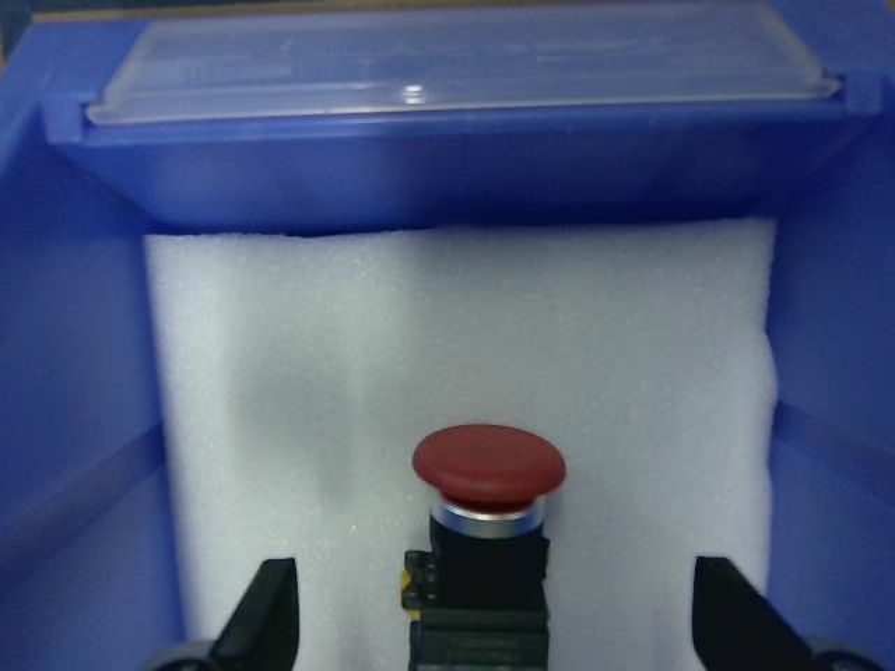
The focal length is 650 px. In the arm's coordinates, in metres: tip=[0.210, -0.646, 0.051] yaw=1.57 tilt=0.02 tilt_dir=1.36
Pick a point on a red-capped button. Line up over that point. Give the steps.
Red-capped button: at (480, 464)
Going straight down, the gripper lands at: (501, 570)
Offset right in the image ≈ -0.005 m
Offset up in the image ≈ 0.027 m
Image right, in the arm's axes = (cos(yaw), sin(yaw)) = (cos(1.57), sin(1.57)) = (0.001, 1.000)
Image up, in the arm's axes = (-sin(yaw), cos(yaw)) = (-1.000, 0.001)
Move = offset right × image right + offset up × image up = -0.005 × (0.001, 1.000) + 0.027 × (-1.000, 0.001) = (-0.027, -0.005) m
Target = tip + move = (0.210, -0.646) + (-0.027, -0.005) = (0.183, -0.651) m
Length of the move = √((-0.027)² + (-0.005)²) = 0.027 m
Lined up before moving (within 0.02 m)? 0.027 ≥ 0.02, so no
